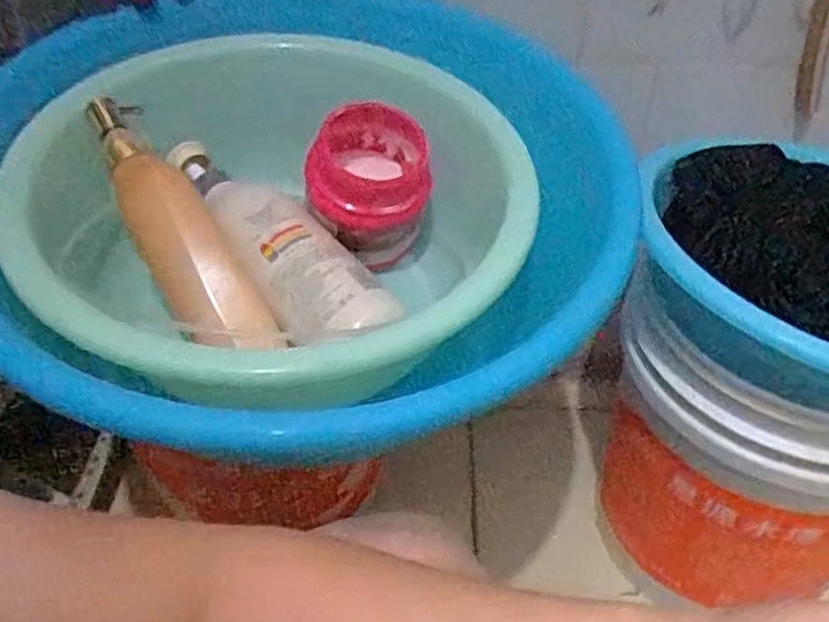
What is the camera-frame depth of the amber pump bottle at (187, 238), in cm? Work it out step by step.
Edge pixels: (92, 99), (242, 348)
True span across the view ≈ 20.6 cm
Apparent span = √((242 − 92)² + (348 − 99)²) = 291 px
Focal length ≈ 770 px
Depth = focal length × true span ÷ apparent span = 770 × 20.6 ÷ 291 = 54.5 cm
